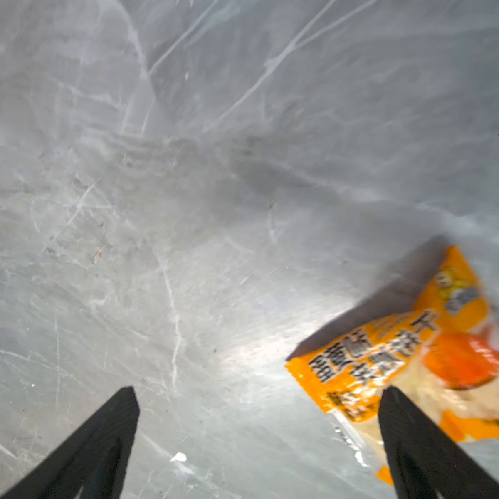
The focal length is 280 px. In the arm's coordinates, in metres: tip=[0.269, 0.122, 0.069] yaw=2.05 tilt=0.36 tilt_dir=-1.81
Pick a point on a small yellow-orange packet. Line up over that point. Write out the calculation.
Small yellow-orange packet: at (443, 350)
Spot straight below the gripper: (289, 319)
Gap right in the image: about 0.067 m
Gap up in the image: about 0.005 m, ignoring height (the point only appears below the landing spot because of the viewpoint)
Image right, in the arm's axes = (cos(yaw), sin(yaw)) = (cos(2.05), sin(2.05)) = (-0.461, 0.887)
Image up, in the arm's axes = (-sin(yaw), cos(yaw)) = (-0.887, -0.461)
Move = gap right * image right + gap up * image up = 0.067 * (-0.461, 0.887) + 0.005 * (-0.887, -0.461) = (-0.035, 0.057) m
New position = tip + move = (0.269, 0.122) + (-0.035, 0.057) = (0.234, 0.179) m
Length of the move = sqrt((-0.035)^2 + 0.057^2) = 0.067 m
Lined up before moving (within 0.02 m)? 0.067 >= 0.02, so no
